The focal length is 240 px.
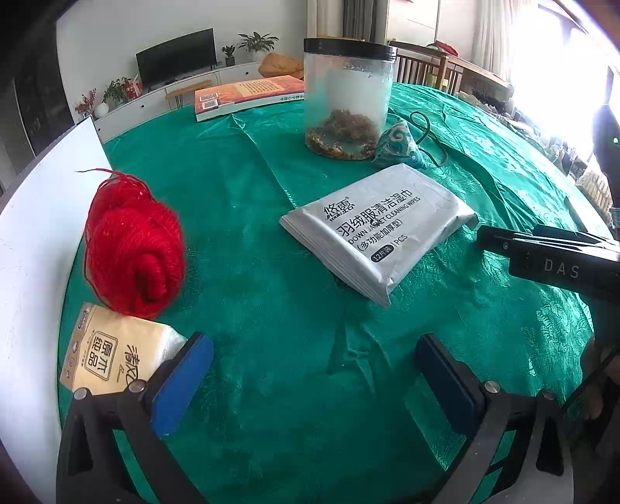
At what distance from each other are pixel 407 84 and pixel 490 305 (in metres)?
0.70

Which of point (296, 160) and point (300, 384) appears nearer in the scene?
point (300, 384)

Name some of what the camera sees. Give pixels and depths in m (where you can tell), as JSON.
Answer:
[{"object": "yellow tissue pack", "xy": [112, 357]}, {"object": "orange book", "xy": [248, 95], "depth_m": 0.302}, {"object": "green tablecloth", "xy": [271, 194], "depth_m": 0.174}, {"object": "black lid", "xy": [349, 49]}, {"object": "white box wall", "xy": [35, 233]}, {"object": "blue patterned pouch", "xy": [399, 149], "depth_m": 0.177}]

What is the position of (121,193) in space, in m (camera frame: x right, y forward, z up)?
(-0.115, 0.103, 0.044)

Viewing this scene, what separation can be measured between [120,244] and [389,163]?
20.2 cm

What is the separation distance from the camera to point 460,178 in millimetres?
199

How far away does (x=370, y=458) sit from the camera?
7.7cm

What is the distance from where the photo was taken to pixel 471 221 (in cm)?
14.5

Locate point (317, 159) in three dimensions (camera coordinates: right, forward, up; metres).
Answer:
(0.003, 0.206, 0.099)

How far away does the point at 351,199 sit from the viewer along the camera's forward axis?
145 millimetres

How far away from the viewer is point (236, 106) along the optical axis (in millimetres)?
298

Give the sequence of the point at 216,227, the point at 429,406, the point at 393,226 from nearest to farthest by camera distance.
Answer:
the point at 429,406 < the point at 393,226 < the point at 216,227

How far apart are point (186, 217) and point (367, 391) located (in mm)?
168

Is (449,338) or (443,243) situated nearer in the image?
(449,338)

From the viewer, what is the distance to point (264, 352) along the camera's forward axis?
106 mm

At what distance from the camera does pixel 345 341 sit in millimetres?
110

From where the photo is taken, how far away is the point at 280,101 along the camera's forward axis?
0.32 m

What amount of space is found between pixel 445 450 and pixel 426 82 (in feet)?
7.71
